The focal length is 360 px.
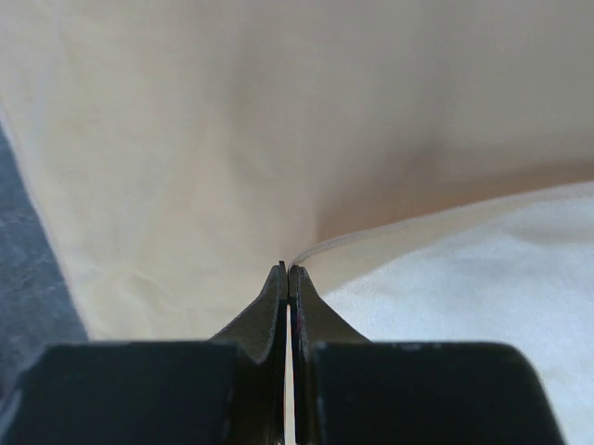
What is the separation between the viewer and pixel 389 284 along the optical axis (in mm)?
165

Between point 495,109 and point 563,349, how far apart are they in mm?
104

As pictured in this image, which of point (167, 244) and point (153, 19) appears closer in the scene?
point (153, 19)

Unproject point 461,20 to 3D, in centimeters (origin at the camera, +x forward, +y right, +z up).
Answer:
(12.1, 5.6, 6.9)

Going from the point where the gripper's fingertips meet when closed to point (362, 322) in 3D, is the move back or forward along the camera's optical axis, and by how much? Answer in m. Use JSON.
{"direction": "forward", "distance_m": 0.029}

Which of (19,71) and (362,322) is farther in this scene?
(19,71)

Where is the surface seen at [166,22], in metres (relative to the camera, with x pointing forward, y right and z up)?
(0.162, -0.058, 0.091)

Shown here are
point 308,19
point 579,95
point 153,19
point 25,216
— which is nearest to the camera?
point 579,95

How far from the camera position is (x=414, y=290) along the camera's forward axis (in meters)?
0.162

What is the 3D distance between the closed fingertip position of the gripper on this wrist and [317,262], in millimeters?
31

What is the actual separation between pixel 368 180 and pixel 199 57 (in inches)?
3.70

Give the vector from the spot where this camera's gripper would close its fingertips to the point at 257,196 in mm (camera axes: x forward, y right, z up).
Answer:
(28, -16, 34)

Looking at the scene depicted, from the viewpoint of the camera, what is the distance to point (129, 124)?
19.1 cm

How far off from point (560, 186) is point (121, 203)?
0.217 meters

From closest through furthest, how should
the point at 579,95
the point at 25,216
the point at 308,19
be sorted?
the point at 579,95 < the point at 308,19 < the point at 25,216

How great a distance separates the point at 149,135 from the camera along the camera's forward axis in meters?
0.189

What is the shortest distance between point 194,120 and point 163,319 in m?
0.136

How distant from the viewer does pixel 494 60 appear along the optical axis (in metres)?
0.122

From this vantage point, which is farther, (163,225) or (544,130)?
(163,225)

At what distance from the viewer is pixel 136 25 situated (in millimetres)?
168

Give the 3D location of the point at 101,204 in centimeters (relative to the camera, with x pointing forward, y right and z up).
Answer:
(22.3, -12.0, 1.2)

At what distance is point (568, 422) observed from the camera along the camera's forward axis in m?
0.160

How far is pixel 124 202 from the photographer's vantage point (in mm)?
214

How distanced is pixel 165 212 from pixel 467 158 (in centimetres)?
15.5

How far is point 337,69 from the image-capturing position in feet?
0.466

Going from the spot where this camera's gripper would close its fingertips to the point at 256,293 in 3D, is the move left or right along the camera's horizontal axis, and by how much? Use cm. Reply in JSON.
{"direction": "left", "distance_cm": 1.9}
